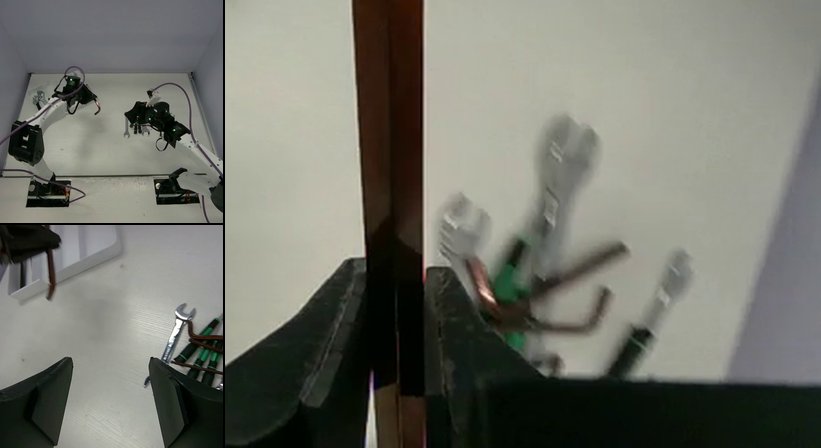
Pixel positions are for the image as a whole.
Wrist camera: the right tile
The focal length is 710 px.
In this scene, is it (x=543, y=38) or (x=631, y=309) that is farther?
(x=631, y=309)

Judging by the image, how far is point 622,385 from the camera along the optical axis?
3.6 cm

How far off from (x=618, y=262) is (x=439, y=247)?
0.594 feet

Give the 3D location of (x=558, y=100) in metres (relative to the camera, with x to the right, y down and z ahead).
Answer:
(0.020, -0.072, 0.418)

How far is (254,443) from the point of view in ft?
0.157

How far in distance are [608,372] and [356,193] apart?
0.966 ft

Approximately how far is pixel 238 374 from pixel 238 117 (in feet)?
0.684

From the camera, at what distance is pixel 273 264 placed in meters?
0.299

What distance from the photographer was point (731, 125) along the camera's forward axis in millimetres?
593

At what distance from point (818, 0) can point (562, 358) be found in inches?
15.83

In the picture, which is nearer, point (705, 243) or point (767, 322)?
point (705, 243)

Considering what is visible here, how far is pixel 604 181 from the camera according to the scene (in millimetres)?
476

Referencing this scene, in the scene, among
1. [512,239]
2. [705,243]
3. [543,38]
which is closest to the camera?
[543,38]

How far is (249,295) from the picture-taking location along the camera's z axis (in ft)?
0.964

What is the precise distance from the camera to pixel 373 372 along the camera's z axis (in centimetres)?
12.8

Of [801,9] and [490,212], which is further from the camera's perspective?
[801,9]

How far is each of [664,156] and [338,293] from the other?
1.414 ft

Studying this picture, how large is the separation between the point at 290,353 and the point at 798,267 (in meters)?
0.763

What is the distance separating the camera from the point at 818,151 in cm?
78.5

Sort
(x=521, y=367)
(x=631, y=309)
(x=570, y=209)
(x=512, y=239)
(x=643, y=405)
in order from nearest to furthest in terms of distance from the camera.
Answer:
(x=643, y=405) < (x=521, y=367) < (x=512, y=239) < (x=570, y=209) < (x=631, y=309)

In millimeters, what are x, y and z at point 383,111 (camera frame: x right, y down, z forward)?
(-21, -17, 104)

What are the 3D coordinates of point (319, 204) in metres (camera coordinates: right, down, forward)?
(-0.091, -0.009, 0.310)

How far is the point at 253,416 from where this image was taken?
69mm
